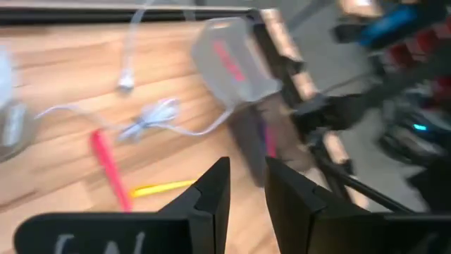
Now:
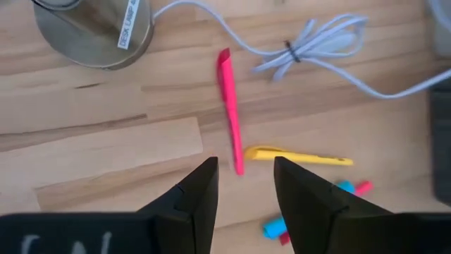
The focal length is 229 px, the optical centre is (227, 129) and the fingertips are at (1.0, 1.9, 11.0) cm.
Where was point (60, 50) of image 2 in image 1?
out of view
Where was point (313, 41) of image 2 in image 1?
[151, 114]
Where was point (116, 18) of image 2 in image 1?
out of view
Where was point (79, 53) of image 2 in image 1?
out of view
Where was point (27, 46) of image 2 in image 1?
out of view
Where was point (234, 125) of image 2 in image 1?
[114, 178]
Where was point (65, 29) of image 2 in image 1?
out of view
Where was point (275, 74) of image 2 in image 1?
[134, 139]
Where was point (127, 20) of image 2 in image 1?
[8, 125]
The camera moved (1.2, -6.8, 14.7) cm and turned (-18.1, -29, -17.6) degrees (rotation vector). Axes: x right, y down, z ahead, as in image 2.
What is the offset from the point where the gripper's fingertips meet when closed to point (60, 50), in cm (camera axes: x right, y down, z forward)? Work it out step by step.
In image 1: out of view, so can't triangulate
Depth by eye: about 20.3 cm
Right of the camera: about -15.0 cm
Down from the camera: about -7.1 cm
Offset = (right, down, depth) - fingertips = (-15.0, -7.1, 20.3) - (1.0, 1.9, 11.0) = (-16.0, -9.0, 9.3) cm
Would closing now pinch that exact spot? no
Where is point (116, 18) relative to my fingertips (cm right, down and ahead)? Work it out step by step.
In image 1: out of view, so can't triangulate
Depth by eye: about 20.4 cm
Right of the camera = (x - centre x) * depth / focal length = (116 - 227) * 20.4 / 229 = -9.9 cm
Down from the camera = (y - centre y) * depth / focal length = (18 - 129) * 20.4 / 229 = -9.9 cm
Offset = (right, down, depth) - fingertips = (-9.9, -9.9, 20.4) - (1.0, 1.9, 11.0) = (-10.9, -11.8, 9.4) cm
Would closing now pinch that exact spot? no
